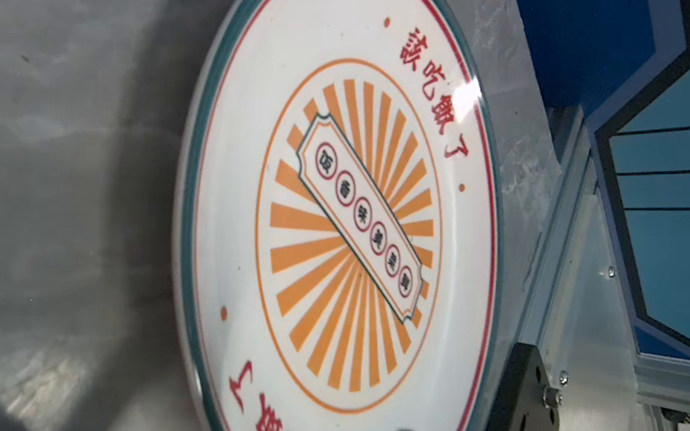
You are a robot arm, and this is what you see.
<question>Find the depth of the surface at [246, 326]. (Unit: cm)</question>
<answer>about 13.3 centimetres</answer>
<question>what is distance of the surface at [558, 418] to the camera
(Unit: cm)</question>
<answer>about 35.1 centimetres</answer>
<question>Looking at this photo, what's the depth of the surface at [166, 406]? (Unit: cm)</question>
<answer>about 12.0 centimetres</answer>
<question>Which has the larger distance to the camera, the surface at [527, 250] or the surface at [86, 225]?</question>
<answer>the surface at [527, 250]</answer>
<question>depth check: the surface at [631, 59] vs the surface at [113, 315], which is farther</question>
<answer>the surface at [631, 59]</answer>
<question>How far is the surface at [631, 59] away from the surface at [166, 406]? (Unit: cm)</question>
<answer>about 41.7 centimetres</answer>
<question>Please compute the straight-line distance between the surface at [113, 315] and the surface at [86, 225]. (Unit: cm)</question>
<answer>about 2.1 centimetres</answer>
